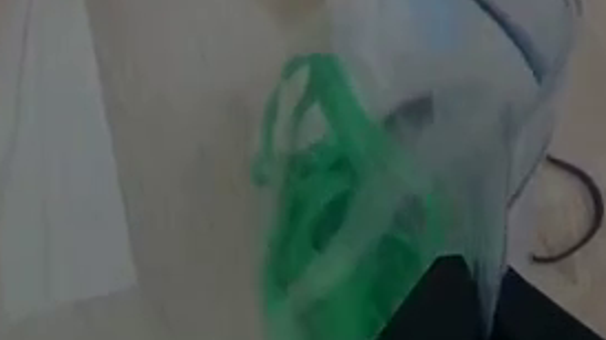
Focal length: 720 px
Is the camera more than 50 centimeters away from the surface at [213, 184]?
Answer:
Nope.
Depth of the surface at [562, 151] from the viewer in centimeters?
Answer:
24.9
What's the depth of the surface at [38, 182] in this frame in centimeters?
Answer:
26.1
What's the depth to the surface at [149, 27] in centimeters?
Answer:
27.3
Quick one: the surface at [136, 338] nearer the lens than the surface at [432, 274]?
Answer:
Nope.
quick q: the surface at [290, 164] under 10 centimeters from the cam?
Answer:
Nope.
